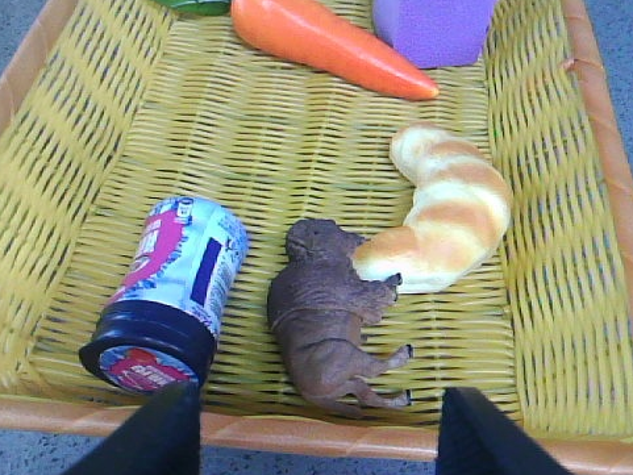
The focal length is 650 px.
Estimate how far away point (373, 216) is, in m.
0.35
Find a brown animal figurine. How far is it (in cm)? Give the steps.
Location: (332, 323)
Edges: (321, 220), (353, 414)
Size in pixels = sqrt((353 - 321)**2 + (414 - 220)**2) = 197 px
True size ~ 8.9 cm
Distance = focal length * true size / size in pixels = 650 * 8.9 / 197 = 29.4 cm
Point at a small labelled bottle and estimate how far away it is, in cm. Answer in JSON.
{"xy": [167, 304], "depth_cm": 25.1}
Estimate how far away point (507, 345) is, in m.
0.30
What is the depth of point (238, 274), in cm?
32.1
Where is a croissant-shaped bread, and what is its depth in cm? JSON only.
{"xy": [442, 211], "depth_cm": 30.6}
